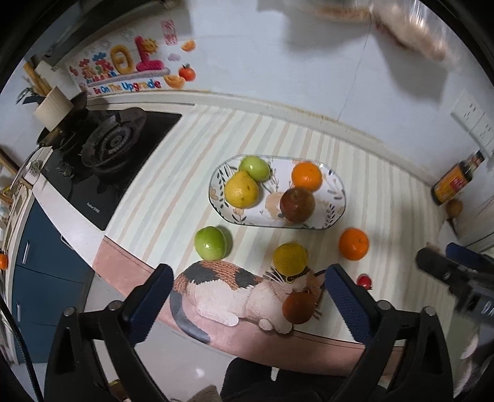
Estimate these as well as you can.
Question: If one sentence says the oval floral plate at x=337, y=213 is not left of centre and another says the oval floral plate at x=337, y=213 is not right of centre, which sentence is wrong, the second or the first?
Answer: the second

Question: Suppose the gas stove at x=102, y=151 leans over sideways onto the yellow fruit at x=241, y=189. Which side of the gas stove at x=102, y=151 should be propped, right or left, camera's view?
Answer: right

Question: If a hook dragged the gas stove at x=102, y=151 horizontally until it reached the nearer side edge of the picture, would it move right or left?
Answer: left

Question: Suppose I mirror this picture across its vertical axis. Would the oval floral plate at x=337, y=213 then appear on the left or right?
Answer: left

